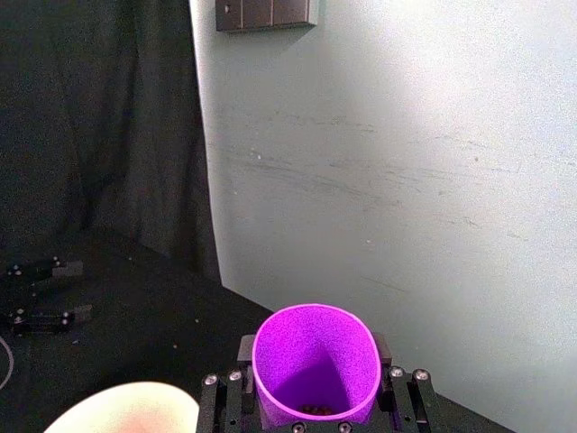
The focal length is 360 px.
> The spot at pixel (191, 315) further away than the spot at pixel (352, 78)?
No.
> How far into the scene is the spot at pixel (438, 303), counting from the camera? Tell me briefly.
Estimated at 71.5 cm.
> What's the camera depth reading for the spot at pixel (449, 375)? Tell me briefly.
It's 74.2 cm away.
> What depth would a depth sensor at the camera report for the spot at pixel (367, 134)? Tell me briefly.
The depth is 71.5 cm.
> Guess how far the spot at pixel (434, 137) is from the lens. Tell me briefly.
It's roughly 64.0 cm from the lens.
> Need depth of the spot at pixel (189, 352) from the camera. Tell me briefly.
The camera is 48.9 cm from the spot at pixel (189, 352).
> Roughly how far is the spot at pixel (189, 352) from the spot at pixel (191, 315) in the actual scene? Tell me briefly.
Just about 7.9 cm.
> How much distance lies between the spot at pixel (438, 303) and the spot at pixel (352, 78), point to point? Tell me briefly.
Roughly 48.6 cm in a straight line.
